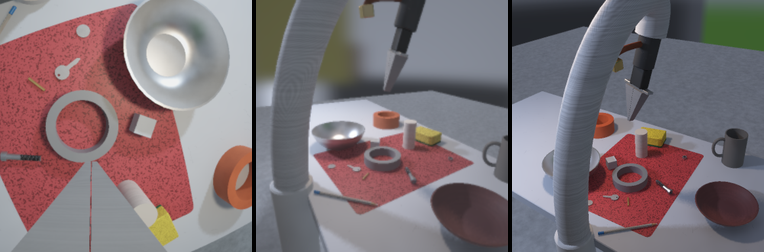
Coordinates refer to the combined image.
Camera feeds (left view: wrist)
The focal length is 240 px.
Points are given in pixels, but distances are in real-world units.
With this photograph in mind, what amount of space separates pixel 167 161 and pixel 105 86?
163 mm

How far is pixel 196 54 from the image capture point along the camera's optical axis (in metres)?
0.38

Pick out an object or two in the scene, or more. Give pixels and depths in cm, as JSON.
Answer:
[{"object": "cube", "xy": [142, 125], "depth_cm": 35.4}, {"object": "bolt", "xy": [19, 156], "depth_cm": 33.0}, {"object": "key", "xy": [65, 70], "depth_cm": 33.9}, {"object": "cylinder", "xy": [138, 201], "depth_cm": 31.1}, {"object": "bowl", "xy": [176, 51], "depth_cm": 37.8}, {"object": "coin", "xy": [83, 31], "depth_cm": 33.9}]

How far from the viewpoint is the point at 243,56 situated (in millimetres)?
419

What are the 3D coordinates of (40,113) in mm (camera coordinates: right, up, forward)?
(-125, 19, 341)

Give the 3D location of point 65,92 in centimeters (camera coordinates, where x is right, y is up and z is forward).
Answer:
(-8.9, 5.0, 34.6)

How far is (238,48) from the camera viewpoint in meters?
0.41

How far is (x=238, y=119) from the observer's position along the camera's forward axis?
0.43 metres

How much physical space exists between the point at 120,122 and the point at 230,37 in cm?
26.2

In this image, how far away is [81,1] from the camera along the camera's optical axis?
333 millimetres

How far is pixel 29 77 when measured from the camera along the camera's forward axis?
32.7 cm

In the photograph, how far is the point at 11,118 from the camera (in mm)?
331

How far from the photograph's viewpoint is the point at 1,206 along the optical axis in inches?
13.55
